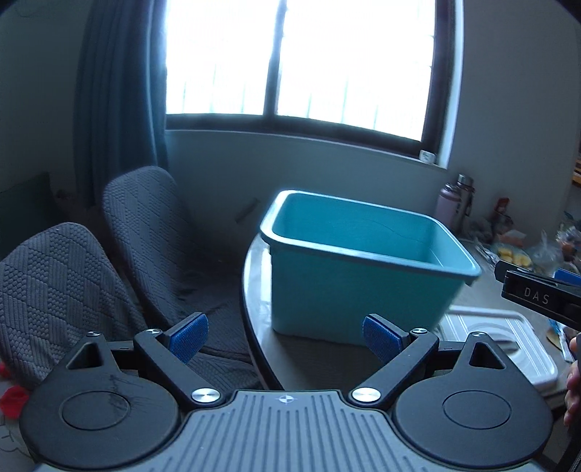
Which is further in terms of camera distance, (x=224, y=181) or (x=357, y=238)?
(x=224, y=181)

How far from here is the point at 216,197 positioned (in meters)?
1.078

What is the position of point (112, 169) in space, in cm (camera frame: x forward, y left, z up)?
(84.4, 67.4, 31.7)

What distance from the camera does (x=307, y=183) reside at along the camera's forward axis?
101.7 cm

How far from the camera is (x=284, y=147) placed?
3.177ft

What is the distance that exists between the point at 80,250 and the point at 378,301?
0.614 meters

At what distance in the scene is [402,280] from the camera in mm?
326

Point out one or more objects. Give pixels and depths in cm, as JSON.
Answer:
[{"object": "teal plastic bin", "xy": [363, 276], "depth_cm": 33.0}]

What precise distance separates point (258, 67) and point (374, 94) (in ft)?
1.675

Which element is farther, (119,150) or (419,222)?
(119,150)

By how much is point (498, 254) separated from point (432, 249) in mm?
610

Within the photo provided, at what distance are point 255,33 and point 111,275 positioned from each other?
3.525 ft

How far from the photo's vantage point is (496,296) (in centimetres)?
58.9

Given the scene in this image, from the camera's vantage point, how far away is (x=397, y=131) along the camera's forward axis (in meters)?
1.063

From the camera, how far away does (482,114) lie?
0.786 meters

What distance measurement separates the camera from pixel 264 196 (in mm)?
1057

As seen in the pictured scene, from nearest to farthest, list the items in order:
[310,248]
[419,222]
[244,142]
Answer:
[310,248], [419,222], [244,142]

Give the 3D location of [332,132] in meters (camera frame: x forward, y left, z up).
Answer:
(1.057, -0.180, 0.503)
